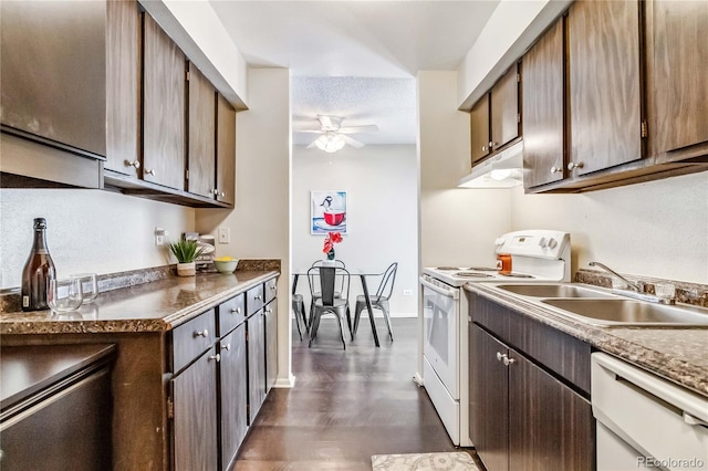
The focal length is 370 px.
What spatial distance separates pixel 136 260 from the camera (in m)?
2.00

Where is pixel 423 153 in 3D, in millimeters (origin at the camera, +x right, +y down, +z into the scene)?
(534, -637, 2822)

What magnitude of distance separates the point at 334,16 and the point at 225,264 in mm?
1729

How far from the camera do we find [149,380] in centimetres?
107

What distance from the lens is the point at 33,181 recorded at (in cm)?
101

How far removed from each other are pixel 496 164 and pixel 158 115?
177 cm

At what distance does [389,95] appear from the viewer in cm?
353

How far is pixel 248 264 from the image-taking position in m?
2.78

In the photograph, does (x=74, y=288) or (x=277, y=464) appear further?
(x=277, y=464)

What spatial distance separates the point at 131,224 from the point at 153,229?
0.24 m

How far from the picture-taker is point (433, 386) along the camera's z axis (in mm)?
2441

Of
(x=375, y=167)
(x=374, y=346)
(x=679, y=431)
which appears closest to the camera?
(x=679, y=431)

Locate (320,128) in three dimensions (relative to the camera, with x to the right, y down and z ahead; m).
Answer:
(-0.41, -1.28, 4.39)

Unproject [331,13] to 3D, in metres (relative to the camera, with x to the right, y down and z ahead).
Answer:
(-0.13, -1.28, 2.12)

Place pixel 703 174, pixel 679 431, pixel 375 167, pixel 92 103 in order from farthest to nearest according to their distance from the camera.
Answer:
1. pixel 375 167
2. pixel 703 174
3. pixel 92 103
4. pixel 679 431

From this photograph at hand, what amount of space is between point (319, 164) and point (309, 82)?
2.03m

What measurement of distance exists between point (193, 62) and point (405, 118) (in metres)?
2.60

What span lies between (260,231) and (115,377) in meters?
1.81

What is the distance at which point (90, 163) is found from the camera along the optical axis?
3.42ft

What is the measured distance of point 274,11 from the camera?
6.91 ft

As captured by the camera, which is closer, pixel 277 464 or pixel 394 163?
pixel 277 464

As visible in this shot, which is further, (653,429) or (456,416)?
(456,416)

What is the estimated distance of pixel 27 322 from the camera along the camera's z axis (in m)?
1.02
